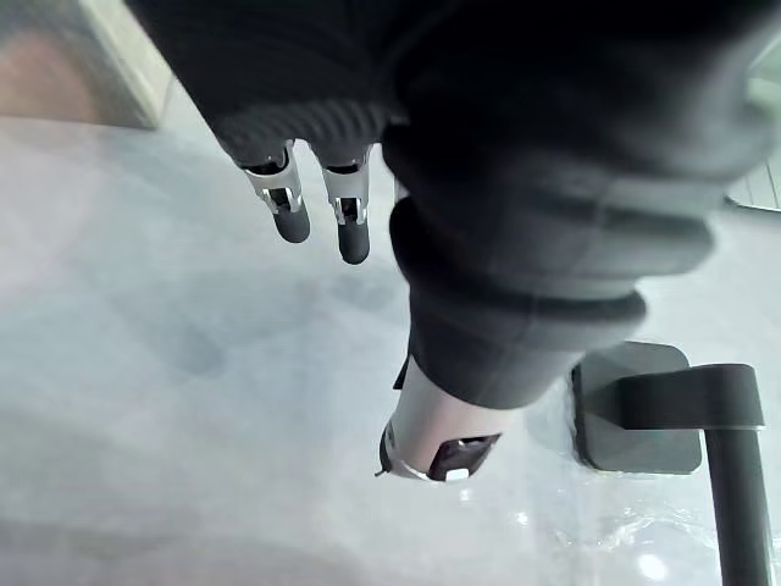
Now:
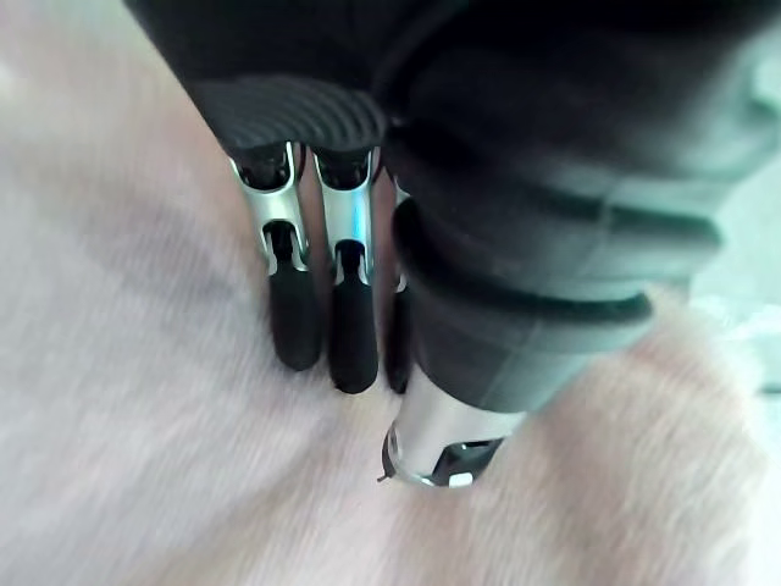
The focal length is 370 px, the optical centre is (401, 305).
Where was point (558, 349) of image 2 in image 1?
on the gripper
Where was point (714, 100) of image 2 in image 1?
on the gripper
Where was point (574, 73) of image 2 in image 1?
on the gripper
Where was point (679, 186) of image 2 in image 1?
on the gripper
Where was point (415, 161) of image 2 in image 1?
on the gripper
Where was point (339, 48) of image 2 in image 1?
on the gripper
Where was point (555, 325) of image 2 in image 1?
on the gripper
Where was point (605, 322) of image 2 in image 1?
on the gripper
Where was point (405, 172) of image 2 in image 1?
on the gripper
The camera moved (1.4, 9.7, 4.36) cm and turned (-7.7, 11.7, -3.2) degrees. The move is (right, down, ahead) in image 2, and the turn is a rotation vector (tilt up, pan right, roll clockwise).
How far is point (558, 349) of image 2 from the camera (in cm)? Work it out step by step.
Same point in image 1: it moves with the camera, so can't triangulate
Estimated depth ≈ 6.5 cm
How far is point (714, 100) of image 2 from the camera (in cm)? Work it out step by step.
Same point in image 1: it moves with the camera, so can't triangulate
Estimated depth ≈ 4.2 cm
